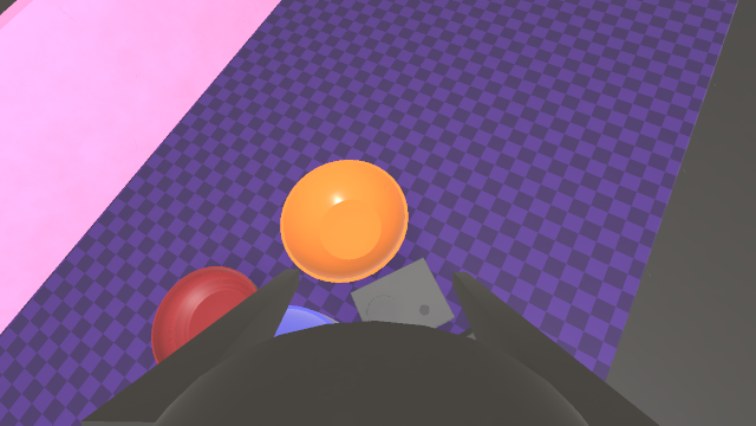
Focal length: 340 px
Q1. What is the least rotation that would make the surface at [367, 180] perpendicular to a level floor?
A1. Around 33 degrees.

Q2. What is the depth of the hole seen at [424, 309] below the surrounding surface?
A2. Around 0.008 m.

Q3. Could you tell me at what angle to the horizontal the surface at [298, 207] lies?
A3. Around 61 degrees.

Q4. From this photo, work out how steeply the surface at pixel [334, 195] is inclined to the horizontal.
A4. Around 39 degrees.

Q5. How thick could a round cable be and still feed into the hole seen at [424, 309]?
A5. Around 0.008 m.

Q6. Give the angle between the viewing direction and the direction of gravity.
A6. Around 21 degrees.

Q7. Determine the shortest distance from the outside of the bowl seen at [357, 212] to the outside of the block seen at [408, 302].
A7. Around 0.011 m.

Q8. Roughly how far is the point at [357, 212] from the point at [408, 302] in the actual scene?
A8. Around 0.131 m.

